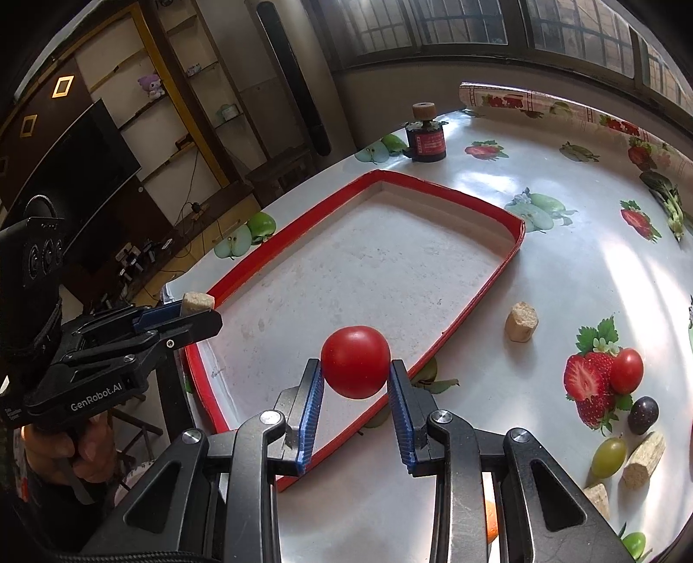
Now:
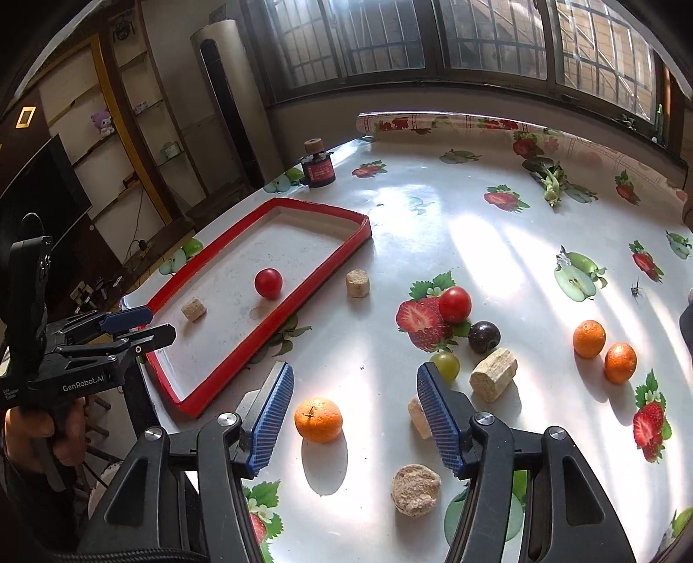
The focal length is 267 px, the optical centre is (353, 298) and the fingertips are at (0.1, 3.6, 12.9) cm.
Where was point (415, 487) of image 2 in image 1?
out of view
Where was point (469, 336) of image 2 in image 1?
[633, 413]
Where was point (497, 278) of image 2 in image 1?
[648, 330]
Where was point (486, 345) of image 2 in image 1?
[646, 427]
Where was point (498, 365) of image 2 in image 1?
[655, 456]
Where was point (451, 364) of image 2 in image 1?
[621, 455]
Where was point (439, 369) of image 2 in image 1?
[610, 460]
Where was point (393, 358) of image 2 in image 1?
[559, 437]
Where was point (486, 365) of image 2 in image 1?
[647, 456]
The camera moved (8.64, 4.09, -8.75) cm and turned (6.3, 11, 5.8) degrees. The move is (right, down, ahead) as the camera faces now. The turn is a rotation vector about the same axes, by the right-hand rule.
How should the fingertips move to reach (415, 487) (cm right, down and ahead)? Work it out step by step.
Match in image 1: out of view, so can't triangulate
Depth by eye: about 12.9 cm
Right of the camera: about 3.8 cm
Down from the camera: about 11.4 cm
Offset = (right, down, depth) - fingertips = (3.8, 11.4, 12.9) - (0.1, 3.6, 12.9) = (3.7, 7.8, 0.0) cm
If I closed now, would that point be between the fingertips? no
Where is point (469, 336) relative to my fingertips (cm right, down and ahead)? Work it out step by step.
Match in image 1: (633, 413)
Lens distortion: too large to triangulate
Depth by eye: about 20.4 cm
Right of the camera: about 9.6 cm
Down from the camera: about 3.2 cm
Offset = (right, down, depth) - fingertips = (9.6, 3.2, 20.4) - (0.1, 3.6, 12.9) = (9.5, -0.4, 7.5) cm
If I closed now, would that point be between the fingertips? no
